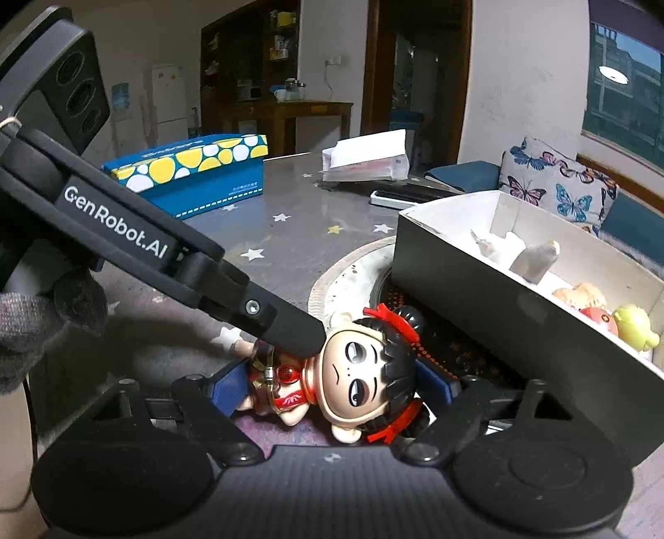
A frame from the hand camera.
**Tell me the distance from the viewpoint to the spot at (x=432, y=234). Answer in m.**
Close to 0.224 m.

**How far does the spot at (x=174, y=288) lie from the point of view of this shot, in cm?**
The camera is 7.4 cm from the spot at (x=174, y=288).

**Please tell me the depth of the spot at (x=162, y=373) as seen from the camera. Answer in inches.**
Around 7.2 in.

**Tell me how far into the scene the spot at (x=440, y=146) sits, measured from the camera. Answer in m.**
The depth is 3.249 m.

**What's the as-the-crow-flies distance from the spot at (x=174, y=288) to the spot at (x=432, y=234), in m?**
Best guess: 0.195 m.

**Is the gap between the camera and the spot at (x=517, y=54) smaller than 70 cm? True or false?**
false

